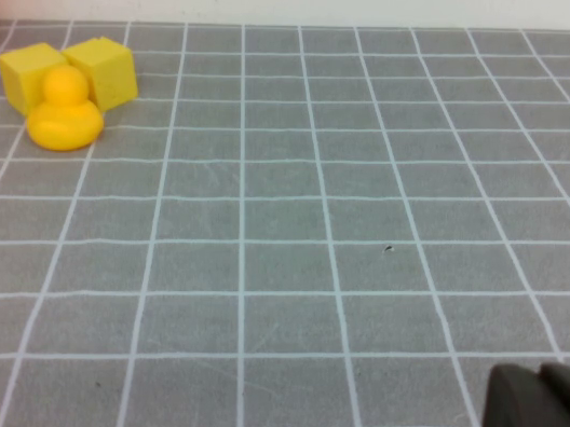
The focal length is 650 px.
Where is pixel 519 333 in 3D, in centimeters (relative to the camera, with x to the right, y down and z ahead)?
(11.6, 5.9, 32.5)

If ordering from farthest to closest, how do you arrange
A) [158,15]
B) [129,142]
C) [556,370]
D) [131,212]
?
[158,15] → [129,142] → [131,212] → [556,370]

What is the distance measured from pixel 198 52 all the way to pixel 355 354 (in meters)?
0.32

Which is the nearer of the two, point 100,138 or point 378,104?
point 100,138

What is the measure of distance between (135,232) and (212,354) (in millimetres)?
95

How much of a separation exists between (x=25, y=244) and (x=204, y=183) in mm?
109

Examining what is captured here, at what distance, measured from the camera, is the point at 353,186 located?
409 mm

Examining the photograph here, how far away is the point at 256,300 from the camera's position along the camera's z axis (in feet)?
1.08

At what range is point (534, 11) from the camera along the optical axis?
0.60m

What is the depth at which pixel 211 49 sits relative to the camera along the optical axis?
53.8 cm

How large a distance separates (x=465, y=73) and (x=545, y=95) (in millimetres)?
63

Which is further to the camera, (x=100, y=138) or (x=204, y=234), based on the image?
(x=100, y=138)

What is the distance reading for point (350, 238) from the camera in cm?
37.0

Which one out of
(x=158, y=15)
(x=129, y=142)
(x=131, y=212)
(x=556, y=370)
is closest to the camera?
(x=556, y=370)

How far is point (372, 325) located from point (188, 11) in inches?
14.07

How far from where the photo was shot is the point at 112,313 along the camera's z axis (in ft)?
1.03

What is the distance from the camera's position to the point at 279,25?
58.2cm

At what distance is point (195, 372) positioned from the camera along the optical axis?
0.29 metres

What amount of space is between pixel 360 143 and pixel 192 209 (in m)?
0.13

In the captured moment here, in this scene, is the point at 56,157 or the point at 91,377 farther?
the point at 56,157

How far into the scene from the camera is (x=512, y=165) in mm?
439

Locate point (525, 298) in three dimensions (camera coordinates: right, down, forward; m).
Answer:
(0.125, 0.044, 0.344)

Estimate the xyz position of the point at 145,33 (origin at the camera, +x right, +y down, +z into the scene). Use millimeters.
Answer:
(-116, -149, 549)
